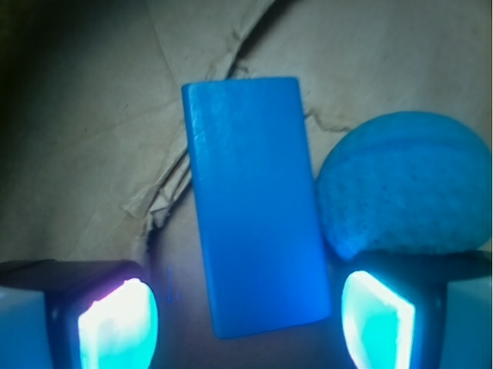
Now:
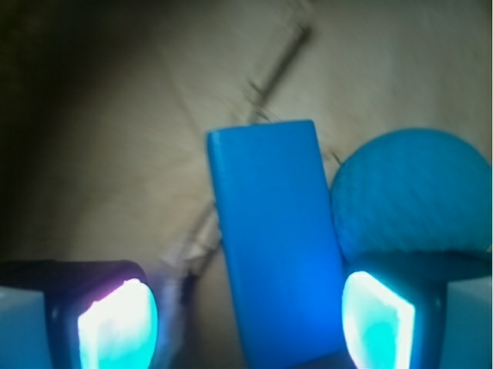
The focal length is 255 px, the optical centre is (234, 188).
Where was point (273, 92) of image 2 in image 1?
[258, 46]
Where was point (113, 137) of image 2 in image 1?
[87, 82]
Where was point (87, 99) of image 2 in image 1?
[67, 42]
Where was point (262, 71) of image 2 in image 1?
[247, 22]
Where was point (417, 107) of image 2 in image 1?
[408, 74]
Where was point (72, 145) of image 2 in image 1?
[46, 88]
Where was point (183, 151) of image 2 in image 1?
[157, 99]
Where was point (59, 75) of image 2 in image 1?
[44, 19]
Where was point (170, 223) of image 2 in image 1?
[136, 173]
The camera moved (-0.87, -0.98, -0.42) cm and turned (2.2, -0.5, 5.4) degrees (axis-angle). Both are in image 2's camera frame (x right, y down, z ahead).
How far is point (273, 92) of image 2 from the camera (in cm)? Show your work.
Same point in image 1: (258, 46)
Lens distortion: small
Corrected for the turn = (258, 46) rotated by (-2.2, 0.5, -5.4) degrees = (247, 57)
Parallax in y = 57 - 92 = -35 px
Pixels from centre = 57 - 188 = -131 px
Depth = (focal length × move down - pixels from centre × move ahead) / parallax = (255 × (-0.98) - (-131) × (-0.42)) / (-35) = (-249.9 - 55.02) / (-35) = -304.92 / (-35) = 8.7 cm
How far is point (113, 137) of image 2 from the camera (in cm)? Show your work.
Same point in image 1: (87, 82)
Lens distortion: too large to triangulate
Depth ≈ 8.7 cm
